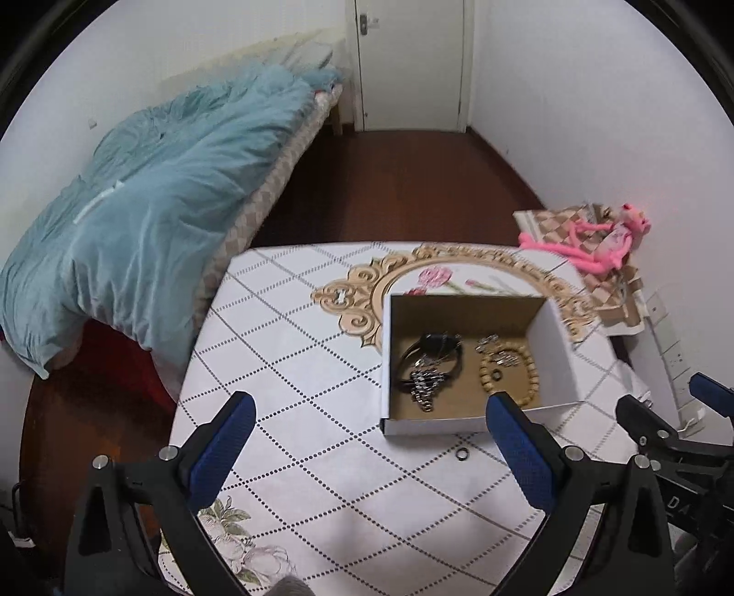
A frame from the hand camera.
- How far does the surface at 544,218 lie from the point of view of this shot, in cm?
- 82 cm
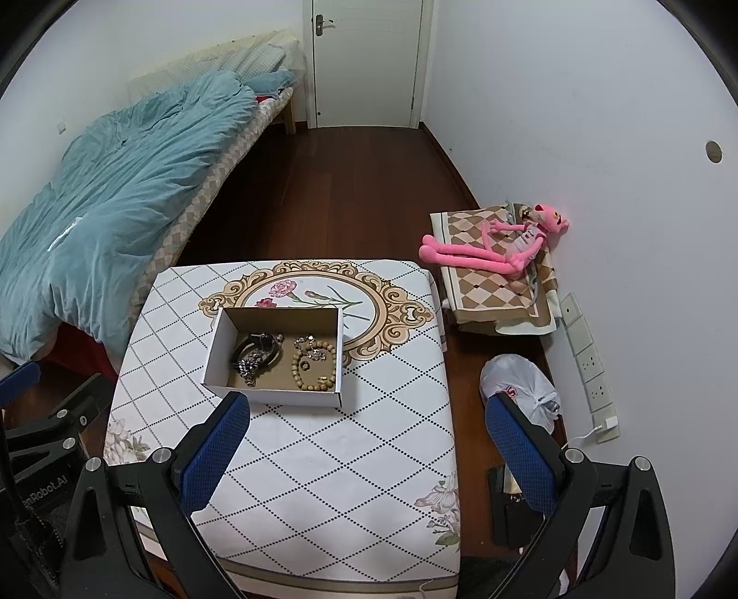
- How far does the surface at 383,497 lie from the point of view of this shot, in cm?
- 32 cm
